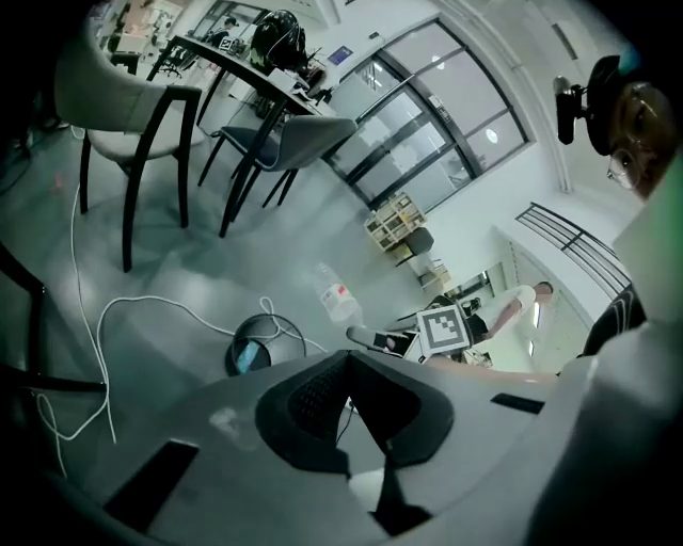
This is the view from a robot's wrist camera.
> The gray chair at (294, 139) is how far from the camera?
0.50 meters.
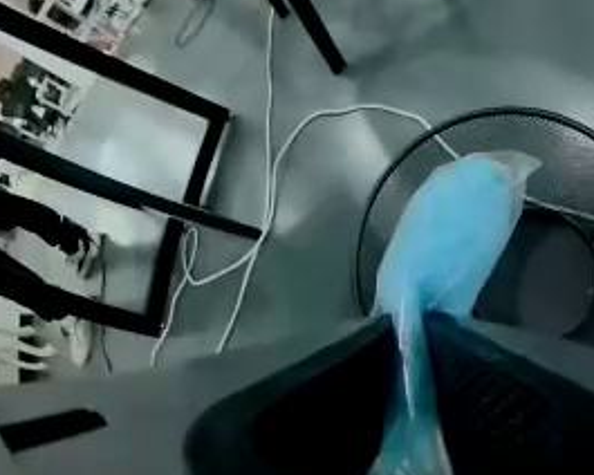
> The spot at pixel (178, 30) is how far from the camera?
1.74 meters.
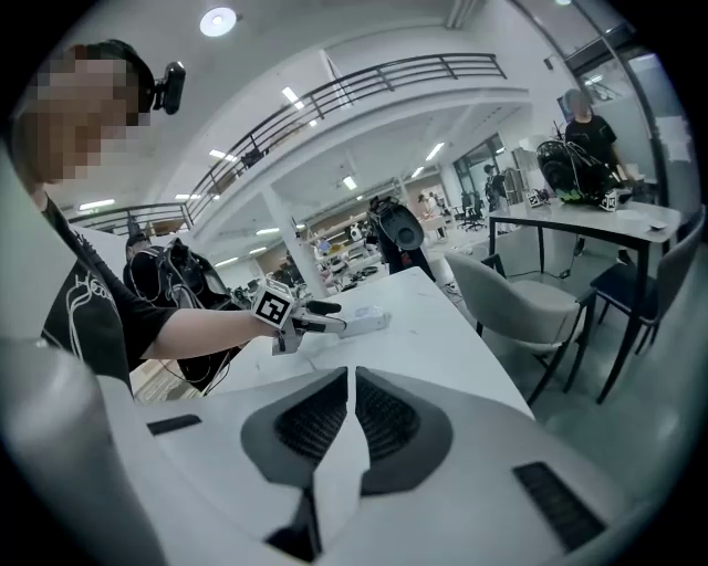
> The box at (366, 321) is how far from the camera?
0.35 meters.
